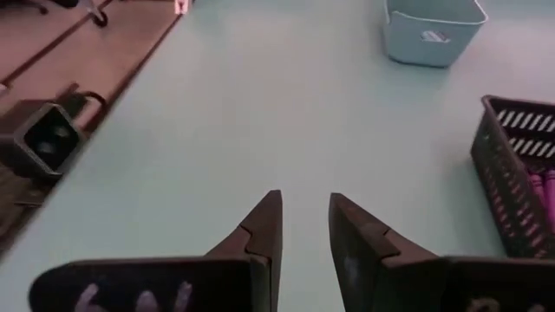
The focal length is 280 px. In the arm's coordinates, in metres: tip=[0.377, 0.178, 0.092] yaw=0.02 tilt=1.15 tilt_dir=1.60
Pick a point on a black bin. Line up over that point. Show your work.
Black bin: pixel (520, 169)
Where the gripper would land: (300, 293)
Error right in the picture ~ 0.140 m
Error up in the picture ~ 0.055 m
Picture right, in the arm's axes = (cos(yaw), sin(yaw)) = (cos(0.02), sin(0.02)) = (1.000, 0.020)
Picture up, in the arm's axes = (-sin(yaw), cos(yaw)) = (-0.020, 1.000)
Move = error right * picture right + error up * picture up = 0.140 * (1.000, 0.020) + 0.055 * (-0.020, 1.000) = (0.139, 0.058) m
New position = tip + move = (0.377, 0.178) + (0.139, 0.058) = (0.516, 0.236) m
Distance to move = sqrt(0.139**2 + 0.058**2) = 0.151 m
Lined up to begin with (within 0.02 m)? 0.151 >= 0.02, so no
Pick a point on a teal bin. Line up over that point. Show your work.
Teal bin: pixel (434, 30)
Where the gripper would land: (300, 293)
Error right in the picture ~ 0.166 m
Error up in the picture ~ 0.269 m
Picture right, in the arm's axes = (cos(yaw), sin(yaw)) = (cos(0.02), sin(0.02)) = (1.000, 0.020)
Picture up, in the arm's axes = (-sin(yaw), cos(yaw)) = (-0.020, 1.000)
Move = error right * picture right + error up * picture up = 0.166 * (1.000, 0.020) + 0.269 * (-0.020, 1.000) = (0.161, 0.272) m
New position = tip + move = (0.377, 0.178) + (0.161, 0.272) = (0.538, 0.450) m
Distance to move = sqrt(0.161**2 + 0.272**2) = 0.316 m
Lined up to begin with (within 0.02 m)? 0.316 >= 0.02, so no
